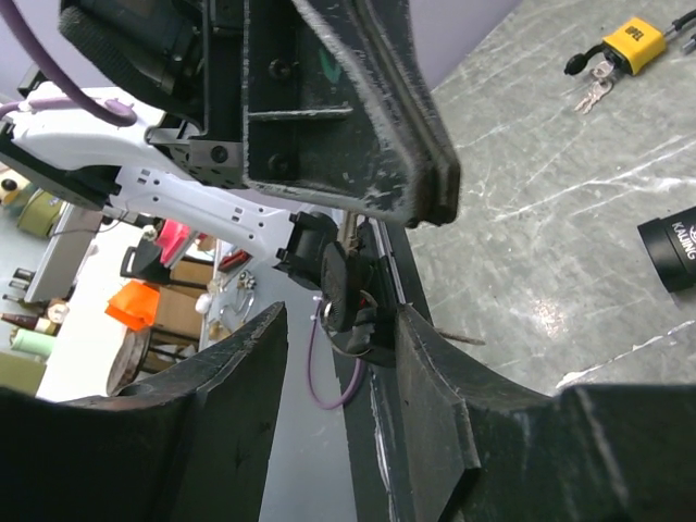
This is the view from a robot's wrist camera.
Operator: If this photo were flipped vertically, would the silver key at (x=600, y=87) appear on the left or right side of the gripper?
Robot: Right.
Operator: Assuming grippers parked at each side edge of the image and the closer one picks things up, will the right gripper pick up the yellow lock?
Robot: Yes.
Operator: Would the yellow lock be on the left or right hand side of a person facing the camera head-on?
Robot: Left.
Operator: To tow the silver key at (x=600, y=87) toward the nearer side edge of the picture, do you pull it left?
Robot: No.
